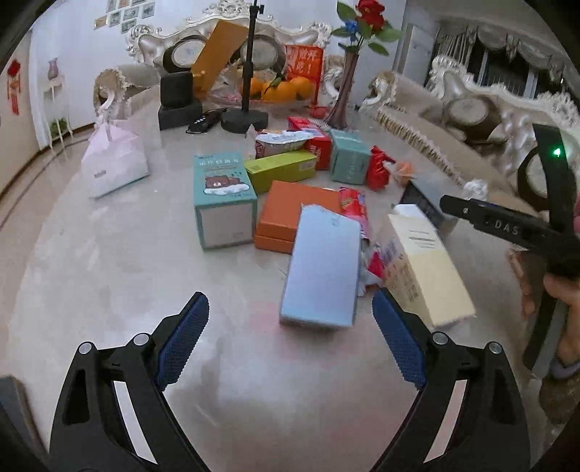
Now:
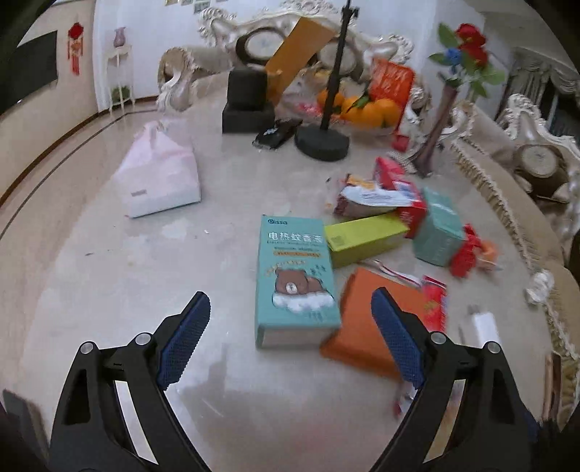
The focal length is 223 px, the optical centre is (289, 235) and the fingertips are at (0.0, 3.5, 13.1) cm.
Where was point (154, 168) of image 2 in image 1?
[110, 151]
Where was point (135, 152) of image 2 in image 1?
[94, 142]
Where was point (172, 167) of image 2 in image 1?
[124, 149]
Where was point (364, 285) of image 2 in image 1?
[279, 189]
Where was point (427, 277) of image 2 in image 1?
[343, 187]
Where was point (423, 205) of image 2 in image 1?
[328, 138]
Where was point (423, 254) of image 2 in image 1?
[337, 176]
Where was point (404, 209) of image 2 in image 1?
[311, 143]
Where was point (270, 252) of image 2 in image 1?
[201, 171]
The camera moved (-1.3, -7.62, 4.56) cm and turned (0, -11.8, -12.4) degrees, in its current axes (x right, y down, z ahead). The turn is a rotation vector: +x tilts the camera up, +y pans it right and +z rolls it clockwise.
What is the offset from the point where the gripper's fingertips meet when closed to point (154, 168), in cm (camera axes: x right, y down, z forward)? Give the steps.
Match in image 1: (110, 151)
Lens distortion: too large to triangulate
Depth: about 18.6 cm
Right of the camera: about -13.6 cm
Down from the camera: about -6.7 cm
From the fingertips = (right, down, depth) - fingertips = (-13.6, -6.7, 18.6) - (0.0, 3.5, 13.1) = (-13.6, -10.2, 5.5) cm
Is that point where the fingertips would close? no
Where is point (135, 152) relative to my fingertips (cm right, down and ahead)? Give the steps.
Match in image 1: (94, 142)
Lens distortion: too large to triangulate
Depth: about 18.0 cm
Right of the camera: about -16.1 cm
Down from the camera: about -8.7 cm
From the fingertips = (right, down, depth) - fingertips = (-16.1, -8.7, 18.0) - (0.0, 3.5, 13.1) = (-16.1, -12.2, 4.9) cm
Is that point where the fingertips would close? no
